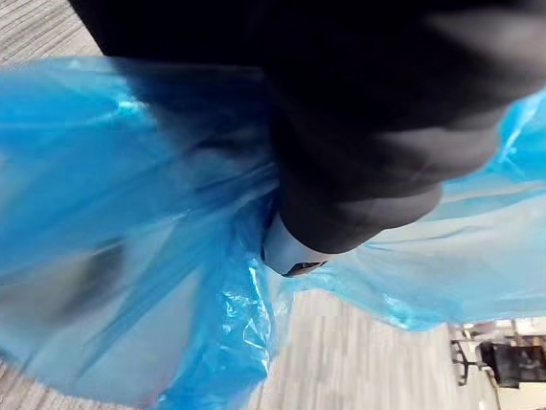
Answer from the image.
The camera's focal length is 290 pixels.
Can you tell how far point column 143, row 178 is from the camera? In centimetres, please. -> 14.6
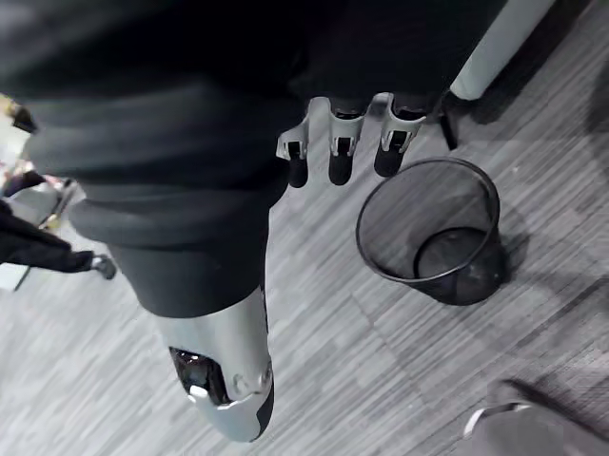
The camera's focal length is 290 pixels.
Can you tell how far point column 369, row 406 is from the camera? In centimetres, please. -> 62.0
